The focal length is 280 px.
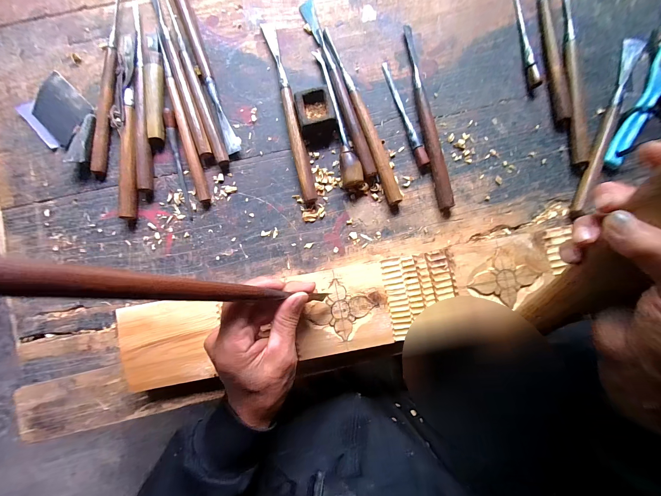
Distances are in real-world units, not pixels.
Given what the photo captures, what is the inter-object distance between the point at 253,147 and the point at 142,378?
317 mm

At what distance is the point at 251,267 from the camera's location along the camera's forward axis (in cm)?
36.4

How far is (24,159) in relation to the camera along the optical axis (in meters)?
0.374

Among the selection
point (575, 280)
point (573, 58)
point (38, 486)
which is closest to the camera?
point (575, 280)

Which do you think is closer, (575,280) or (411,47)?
(575,280)

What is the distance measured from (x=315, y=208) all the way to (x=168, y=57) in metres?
0.282

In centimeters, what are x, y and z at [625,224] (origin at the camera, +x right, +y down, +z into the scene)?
(18.5, -1.4, 17.5)

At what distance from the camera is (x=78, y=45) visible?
15.09 inches

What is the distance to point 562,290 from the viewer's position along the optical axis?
0.767ft

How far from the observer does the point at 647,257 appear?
0.549 feet

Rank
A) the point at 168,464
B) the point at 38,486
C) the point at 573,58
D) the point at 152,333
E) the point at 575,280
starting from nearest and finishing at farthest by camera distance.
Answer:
the point at 575,280 → the point at 168,464 → the point at 152,333 → the point at 573,58 → the point at 38,486

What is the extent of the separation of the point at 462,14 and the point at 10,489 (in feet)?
5.128

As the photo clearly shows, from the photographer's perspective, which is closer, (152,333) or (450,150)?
(152,333)

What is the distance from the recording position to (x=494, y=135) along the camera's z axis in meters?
0.381

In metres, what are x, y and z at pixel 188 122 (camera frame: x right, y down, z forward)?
(-0.187, -0.165, 0.366)

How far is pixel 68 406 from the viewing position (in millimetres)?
351

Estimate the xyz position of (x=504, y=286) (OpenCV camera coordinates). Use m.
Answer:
(0.209, 0.046, 0.335)

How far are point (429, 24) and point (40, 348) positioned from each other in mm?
667

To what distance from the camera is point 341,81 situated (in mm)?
369

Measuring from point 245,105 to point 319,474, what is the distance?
47.4 cm

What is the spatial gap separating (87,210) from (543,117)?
629mm

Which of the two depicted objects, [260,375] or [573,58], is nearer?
[260,375]

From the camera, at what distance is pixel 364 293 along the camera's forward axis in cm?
33.1
